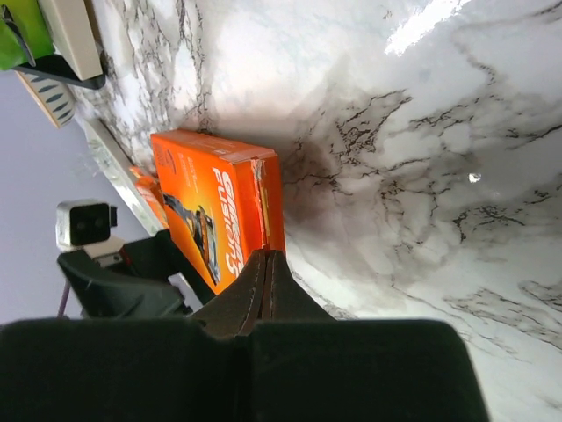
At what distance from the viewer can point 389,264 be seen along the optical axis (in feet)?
0.583

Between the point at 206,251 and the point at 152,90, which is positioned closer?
the point at 206,251

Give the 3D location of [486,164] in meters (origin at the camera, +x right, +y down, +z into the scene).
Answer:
(0.063, -0.015, 0.105)

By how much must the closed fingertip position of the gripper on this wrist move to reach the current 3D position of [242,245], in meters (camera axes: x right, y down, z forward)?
(-0.013, -0.004, 0.018)

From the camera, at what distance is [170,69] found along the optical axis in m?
0.236

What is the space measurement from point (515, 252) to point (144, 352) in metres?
0.125

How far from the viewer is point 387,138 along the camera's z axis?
0.129m

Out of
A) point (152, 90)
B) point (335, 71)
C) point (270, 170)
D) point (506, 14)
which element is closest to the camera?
point (506, 14)

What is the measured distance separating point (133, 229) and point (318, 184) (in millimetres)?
770

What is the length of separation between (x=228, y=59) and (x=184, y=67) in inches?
2.23

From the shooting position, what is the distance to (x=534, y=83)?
0.274 feet

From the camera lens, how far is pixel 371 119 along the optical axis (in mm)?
130

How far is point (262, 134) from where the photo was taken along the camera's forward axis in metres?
0.197

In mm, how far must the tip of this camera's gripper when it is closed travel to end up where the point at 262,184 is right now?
32

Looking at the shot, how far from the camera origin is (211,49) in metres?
0.183

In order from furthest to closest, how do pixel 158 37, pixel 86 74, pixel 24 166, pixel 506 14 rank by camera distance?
1. pixel 24 166
2. pixel 86 74
3. pixel 158 37
4. pixel 506 14

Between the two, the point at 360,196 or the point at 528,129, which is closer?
the point at 528,129

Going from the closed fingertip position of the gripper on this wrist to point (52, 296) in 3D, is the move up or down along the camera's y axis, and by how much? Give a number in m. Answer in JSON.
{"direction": "down", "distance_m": 0.168}

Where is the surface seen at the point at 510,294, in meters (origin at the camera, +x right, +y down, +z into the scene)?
(0.086, 0.031, 0.128)

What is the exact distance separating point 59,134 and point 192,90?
2.437 ft

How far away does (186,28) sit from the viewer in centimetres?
19.0

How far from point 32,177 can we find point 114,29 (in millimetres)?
664

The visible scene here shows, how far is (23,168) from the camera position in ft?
2.509

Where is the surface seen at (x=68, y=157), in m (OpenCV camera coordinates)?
(-0.506, -0.129, 0.803)

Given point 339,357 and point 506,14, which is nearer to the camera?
point 339,357

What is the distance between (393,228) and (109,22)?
272 mm

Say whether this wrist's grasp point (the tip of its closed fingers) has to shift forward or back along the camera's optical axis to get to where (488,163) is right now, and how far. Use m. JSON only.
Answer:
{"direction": "back", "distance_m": 0.045}
